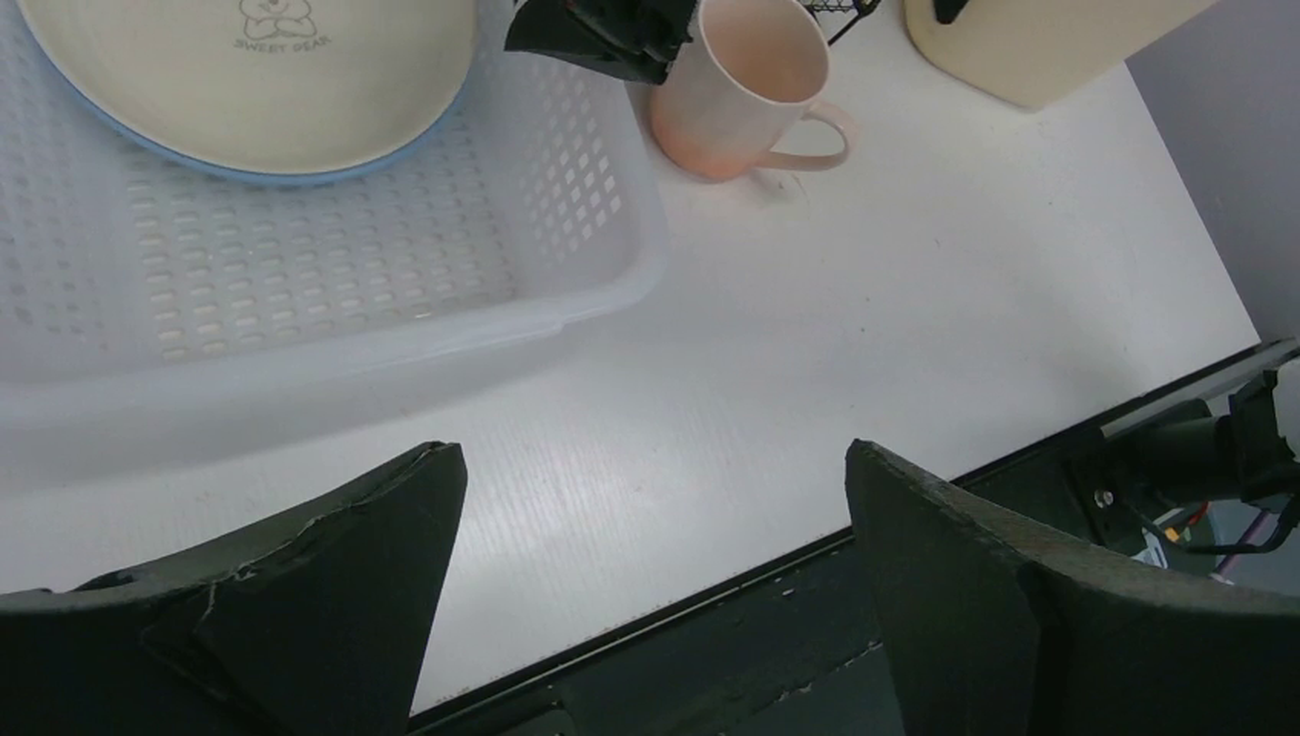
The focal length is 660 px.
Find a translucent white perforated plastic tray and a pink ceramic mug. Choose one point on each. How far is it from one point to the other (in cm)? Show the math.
Translucent white perforated plastic tray: pixel (201, 287), depth ~ 32.6 cm
Pink ceramic mug: pixel (738, 92), depth ~ 36.3 cm
Difference in the image plane ~ 29.3 cm
Depth difference = 36.3 - 32.6 = 3.7 cm
Straight-line distance = sqrt(difference in the image plane**2 + depth difference**2) = sqrt(29.3**2 + 3.7**2) = 29.5 cm
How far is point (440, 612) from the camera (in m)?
0.326
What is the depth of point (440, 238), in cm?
37.4
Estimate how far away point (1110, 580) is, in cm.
6.9
